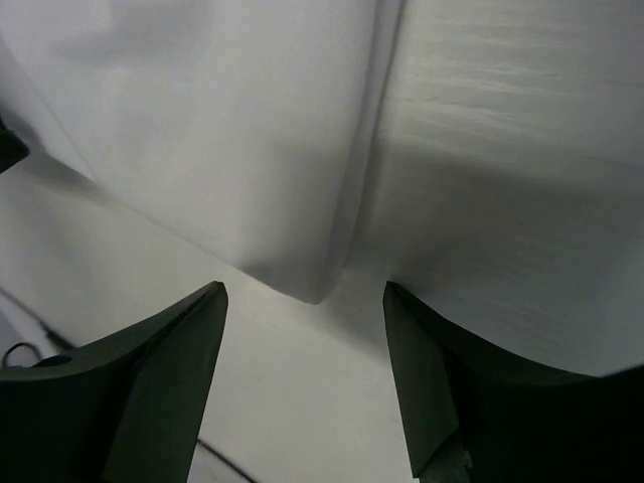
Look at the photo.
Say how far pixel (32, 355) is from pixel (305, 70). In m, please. About 0.610 m
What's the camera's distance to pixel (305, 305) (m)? About 0.183 m
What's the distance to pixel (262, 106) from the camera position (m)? About 0.132 m
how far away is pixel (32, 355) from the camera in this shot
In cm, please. About 53.6 cm
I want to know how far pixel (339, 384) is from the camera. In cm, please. About 20.5 cm
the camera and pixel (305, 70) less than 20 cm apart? Yes
